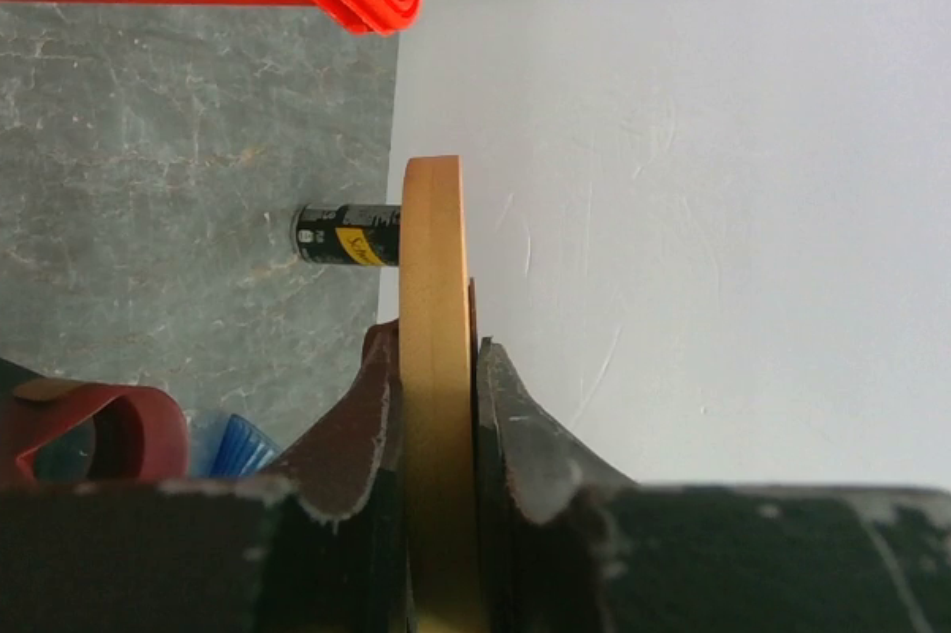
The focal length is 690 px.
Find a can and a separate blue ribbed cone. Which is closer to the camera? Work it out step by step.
Can: at (339, 233), depth ≈ 61.8 cm
Separate blue ribbed cone: at (246, 451), depth ≈ 54.7 cm
Depths: 54.7 < 61.8
Answer: separate blue ribbed cone
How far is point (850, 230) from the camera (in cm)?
70.1
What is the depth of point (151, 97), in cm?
47.4
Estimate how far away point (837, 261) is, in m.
0.701
